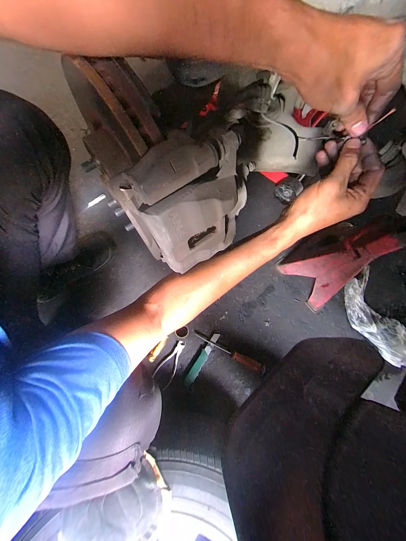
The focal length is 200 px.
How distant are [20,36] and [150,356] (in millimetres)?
628

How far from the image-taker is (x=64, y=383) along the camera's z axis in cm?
20.9

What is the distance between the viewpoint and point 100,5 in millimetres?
139

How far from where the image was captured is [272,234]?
0.948 feet

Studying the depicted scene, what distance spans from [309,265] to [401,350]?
1.314ft

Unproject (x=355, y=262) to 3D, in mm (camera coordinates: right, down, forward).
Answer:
(382, -19, 493)

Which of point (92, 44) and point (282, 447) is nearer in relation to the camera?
point (92, 44)

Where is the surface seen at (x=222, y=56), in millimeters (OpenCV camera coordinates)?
(17, -196, 180)

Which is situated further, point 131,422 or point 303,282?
point 303,282

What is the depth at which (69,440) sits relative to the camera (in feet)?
0.651

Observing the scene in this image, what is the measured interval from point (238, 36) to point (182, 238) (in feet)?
0.590

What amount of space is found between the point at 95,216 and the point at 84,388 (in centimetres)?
66.1

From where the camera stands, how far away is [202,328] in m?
0.643

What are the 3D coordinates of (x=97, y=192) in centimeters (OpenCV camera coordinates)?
(-39.9, -29.4, 74.3)

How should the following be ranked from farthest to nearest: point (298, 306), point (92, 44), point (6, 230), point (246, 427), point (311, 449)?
point (298, 306), point (246, 427), point (6, 230), point (311, 449), point (92, 44)

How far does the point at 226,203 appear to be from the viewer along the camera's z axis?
225mm

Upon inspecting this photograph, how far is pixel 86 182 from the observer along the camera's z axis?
755 mm

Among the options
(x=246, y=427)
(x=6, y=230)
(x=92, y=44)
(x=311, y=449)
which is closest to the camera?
(x=92, y=44)

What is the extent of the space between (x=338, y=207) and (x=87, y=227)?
29.61 inches

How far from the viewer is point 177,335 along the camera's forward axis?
0.624m

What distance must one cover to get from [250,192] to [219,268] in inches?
23.12

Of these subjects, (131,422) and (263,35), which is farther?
(131,422)

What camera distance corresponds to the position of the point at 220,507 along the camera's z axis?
1.165ft
